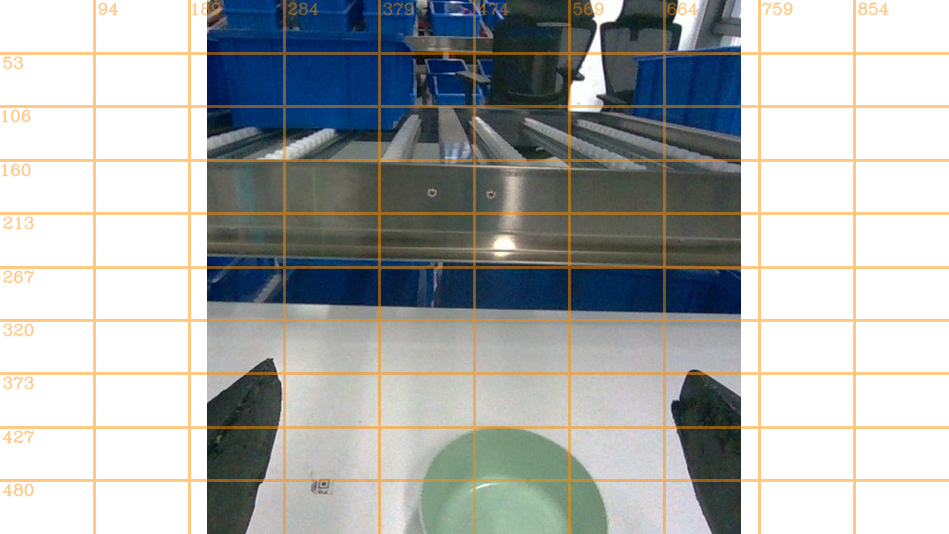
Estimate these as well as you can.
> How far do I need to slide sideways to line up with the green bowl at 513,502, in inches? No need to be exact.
2 to the right
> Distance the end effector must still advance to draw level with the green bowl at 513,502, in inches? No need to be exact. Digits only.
6
